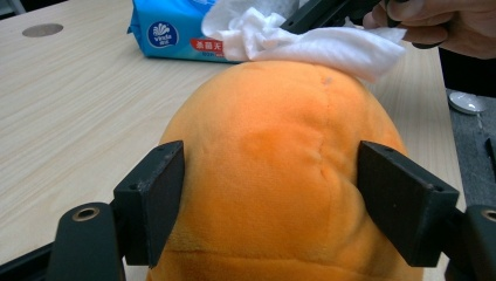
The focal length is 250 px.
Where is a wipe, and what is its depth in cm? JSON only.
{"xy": [353, 49], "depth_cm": 11.1}
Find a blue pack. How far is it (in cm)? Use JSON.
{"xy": [166, 20], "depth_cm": 27.0}
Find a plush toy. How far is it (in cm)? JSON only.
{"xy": [273, 124], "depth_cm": 8.4}
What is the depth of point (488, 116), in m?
1.310
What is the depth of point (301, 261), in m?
0.073
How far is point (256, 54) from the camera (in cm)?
13.4
